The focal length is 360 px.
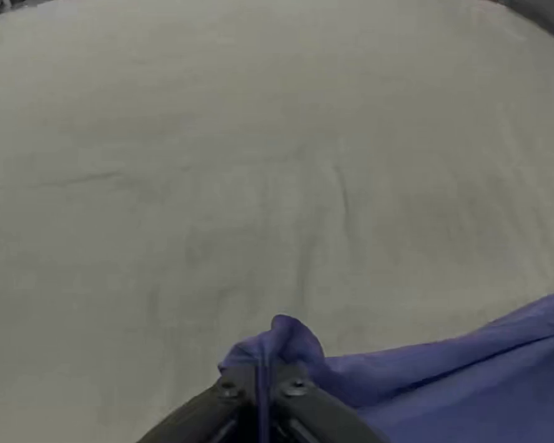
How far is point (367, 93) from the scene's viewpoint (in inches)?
17.61

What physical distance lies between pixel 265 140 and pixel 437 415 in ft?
0.998

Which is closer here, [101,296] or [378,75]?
[101,296]

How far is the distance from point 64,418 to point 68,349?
5.1 cm

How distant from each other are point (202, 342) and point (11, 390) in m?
0.148

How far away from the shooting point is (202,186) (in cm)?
32.3

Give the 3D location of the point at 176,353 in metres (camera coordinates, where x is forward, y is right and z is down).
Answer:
(0.221, -0.066, 0.089)

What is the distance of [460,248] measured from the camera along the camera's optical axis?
0.286 meters

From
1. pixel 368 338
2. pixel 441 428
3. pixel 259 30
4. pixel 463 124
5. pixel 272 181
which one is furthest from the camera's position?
pixel 259 30

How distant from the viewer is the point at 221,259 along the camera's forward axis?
272mm

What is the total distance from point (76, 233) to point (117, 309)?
9.2 cm

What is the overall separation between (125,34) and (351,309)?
659 millimetres

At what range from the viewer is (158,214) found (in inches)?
11.76

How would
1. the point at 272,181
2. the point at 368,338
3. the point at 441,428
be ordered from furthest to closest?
the point at 272,181 > the point at 368,338 > the point at 441,428

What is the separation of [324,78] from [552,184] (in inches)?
13.12

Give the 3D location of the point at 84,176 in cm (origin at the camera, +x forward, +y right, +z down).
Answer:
(32.8, -19.7, -4.5)

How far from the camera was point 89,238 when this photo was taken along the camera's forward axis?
278mm

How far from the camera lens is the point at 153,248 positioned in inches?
10.85

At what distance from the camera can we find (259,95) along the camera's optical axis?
434 mm

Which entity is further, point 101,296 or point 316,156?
point 316,156

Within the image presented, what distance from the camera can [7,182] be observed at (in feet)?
1.053

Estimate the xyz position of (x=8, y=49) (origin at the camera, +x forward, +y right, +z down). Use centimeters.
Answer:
(61.0, -62.8, -40.2)

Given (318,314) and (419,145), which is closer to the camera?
(318,314)
